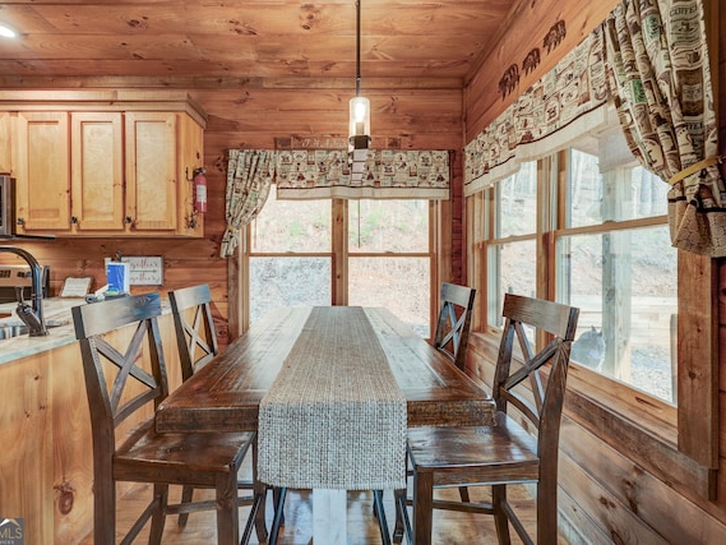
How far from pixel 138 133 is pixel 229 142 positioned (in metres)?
0.63

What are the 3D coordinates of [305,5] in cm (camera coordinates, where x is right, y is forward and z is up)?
(-32, 231, 149)

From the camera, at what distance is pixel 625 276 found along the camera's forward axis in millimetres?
1596

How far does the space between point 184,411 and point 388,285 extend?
244 centimetres

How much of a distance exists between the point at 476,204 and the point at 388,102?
1.05 metres

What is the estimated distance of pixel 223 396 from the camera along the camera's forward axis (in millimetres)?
1051

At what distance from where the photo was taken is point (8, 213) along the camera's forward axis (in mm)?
2691

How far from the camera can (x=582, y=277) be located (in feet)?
6.15

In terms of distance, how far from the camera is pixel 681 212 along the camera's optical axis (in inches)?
44.1

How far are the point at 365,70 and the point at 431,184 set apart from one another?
97 centimetres

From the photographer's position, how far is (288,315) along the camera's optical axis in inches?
90.1

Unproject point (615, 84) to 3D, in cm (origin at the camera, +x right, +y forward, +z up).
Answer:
(80, 133, 59)

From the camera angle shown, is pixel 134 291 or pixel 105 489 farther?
pixel 134 291

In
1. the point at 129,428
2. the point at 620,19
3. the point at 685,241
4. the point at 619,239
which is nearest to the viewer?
the point at 685,241

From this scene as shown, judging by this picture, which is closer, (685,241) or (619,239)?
(685,241)

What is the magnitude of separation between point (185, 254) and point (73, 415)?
1666 millimetres

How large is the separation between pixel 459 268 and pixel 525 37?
1613 mm

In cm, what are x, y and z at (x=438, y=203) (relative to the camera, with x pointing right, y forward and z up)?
(59, 330, 55)

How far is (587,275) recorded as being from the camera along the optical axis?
1.84 m

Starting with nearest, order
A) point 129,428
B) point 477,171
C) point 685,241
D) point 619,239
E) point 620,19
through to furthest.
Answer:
point 685,241 → point 620,19 → point 619,239 → point 129,428 → point 477,171

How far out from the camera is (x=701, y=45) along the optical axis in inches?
43.2

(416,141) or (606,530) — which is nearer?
(606,530)

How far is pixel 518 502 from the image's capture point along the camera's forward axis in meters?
2.08
